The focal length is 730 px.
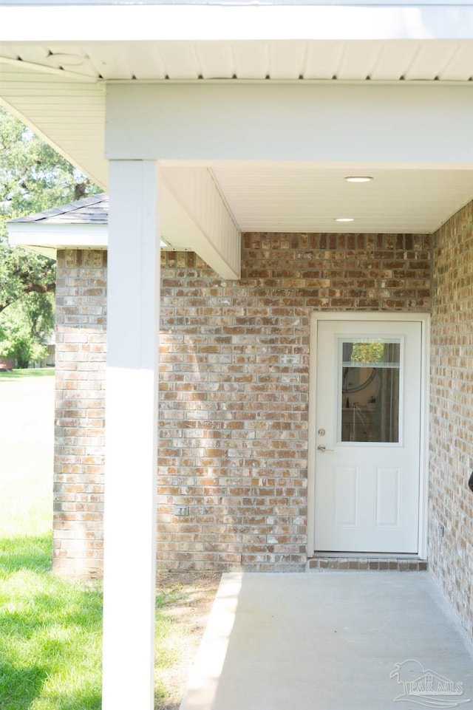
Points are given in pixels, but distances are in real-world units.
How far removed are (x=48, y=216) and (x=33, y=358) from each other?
3141 cm

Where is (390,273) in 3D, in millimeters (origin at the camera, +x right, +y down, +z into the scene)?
(1392, -734, 6602)

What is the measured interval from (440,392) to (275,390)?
145cm

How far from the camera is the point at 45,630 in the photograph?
4.98 metres

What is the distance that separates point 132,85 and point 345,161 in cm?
79

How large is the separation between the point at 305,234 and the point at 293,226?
47 centimetres

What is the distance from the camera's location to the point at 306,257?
6633 millimetres

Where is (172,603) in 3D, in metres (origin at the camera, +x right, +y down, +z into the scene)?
(-0.51, 1.97, 5.81)

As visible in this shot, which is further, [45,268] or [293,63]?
[45,268]

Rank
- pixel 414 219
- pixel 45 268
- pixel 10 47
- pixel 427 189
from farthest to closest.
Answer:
pixel 45 268, pixel 414 219, pixel 427 189, pixel 10 47

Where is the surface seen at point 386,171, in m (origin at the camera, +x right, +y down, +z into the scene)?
(0.83, -1.02, 4.05)

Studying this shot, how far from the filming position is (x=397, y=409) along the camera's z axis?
680 centimetres

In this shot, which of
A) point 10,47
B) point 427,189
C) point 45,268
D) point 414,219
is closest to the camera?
point 10,47

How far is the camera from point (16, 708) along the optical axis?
389 cm

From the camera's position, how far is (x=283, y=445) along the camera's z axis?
6629 mm

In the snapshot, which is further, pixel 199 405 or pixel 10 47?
pixel 199 405

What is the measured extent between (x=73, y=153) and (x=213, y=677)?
312 cm

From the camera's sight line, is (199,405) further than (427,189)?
Yes

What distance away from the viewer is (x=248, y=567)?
21.7 feet

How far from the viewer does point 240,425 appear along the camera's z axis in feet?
21.8

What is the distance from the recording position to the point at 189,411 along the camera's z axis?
263 inches

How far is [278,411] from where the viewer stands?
6641 mm

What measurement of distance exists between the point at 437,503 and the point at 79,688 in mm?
3415
